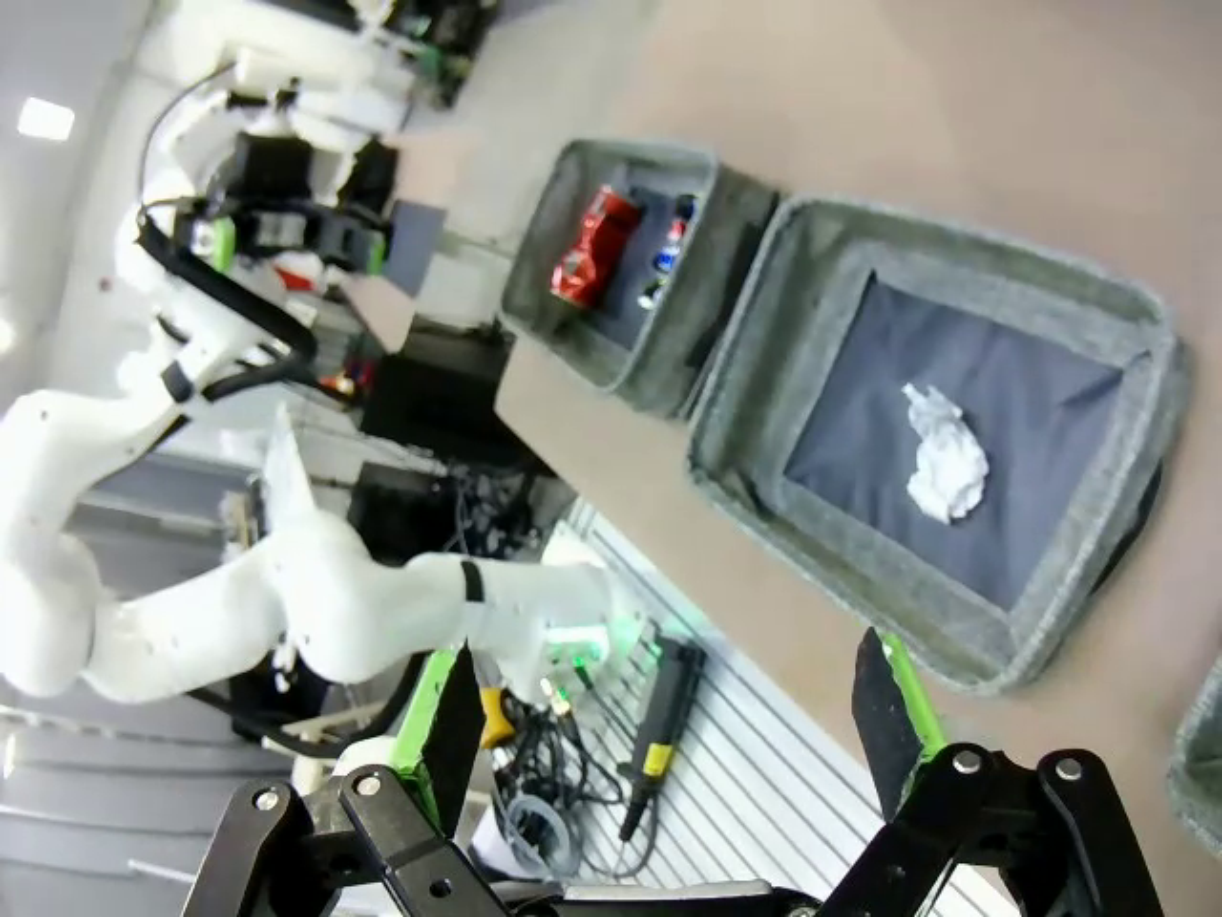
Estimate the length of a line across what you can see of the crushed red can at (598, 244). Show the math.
Real size ≈ 12.9 cm
Opposite edges: (568, 301), (625, 195)
Size in pixels = √((625 - 568)² + (301 - 195)²) = 120 px
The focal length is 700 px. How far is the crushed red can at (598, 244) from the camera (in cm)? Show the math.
Distance = focal length · real size / size in pixels = 700 · 12.9 / 120 = 75.2 cm
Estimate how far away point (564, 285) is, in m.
0.74
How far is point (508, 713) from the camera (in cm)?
99.3
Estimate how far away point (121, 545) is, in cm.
397.4
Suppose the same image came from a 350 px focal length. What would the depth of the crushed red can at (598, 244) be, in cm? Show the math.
Distance = focal length · real size / size in pixels = 350 · 12.9 / 120 = 37.6 cm
